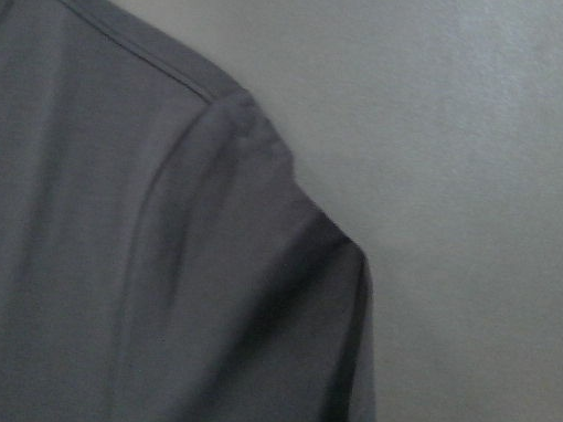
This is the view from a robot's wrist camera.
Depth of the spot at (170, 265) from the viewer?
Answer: Approximately 21.8 centimeters.
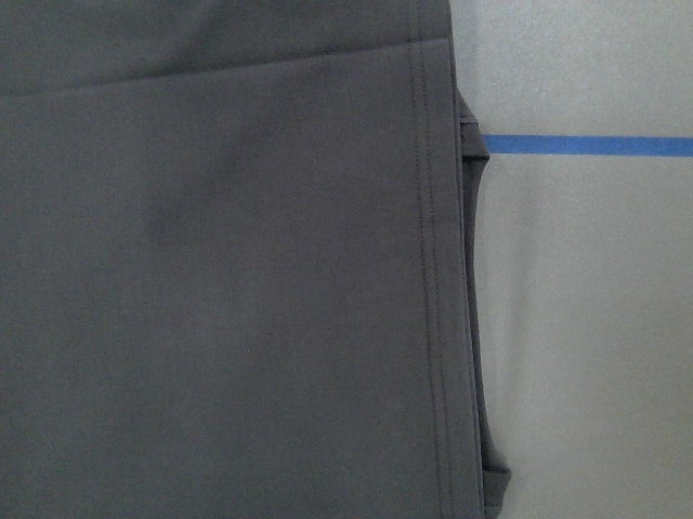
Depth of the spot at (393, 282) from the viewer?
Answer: Approximately 27.5 centimeters.
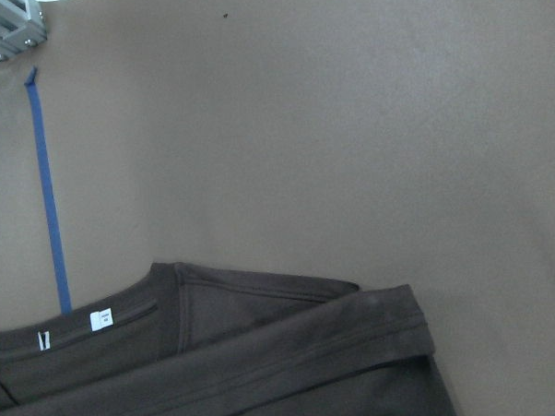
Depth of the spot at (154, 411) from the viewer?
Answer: Approximately 29.6 centimeters.
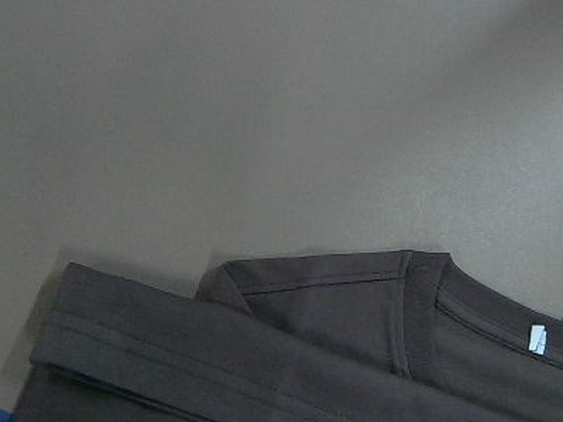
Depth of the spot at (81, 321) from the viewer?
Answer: Approximately 28.3 centimeters.
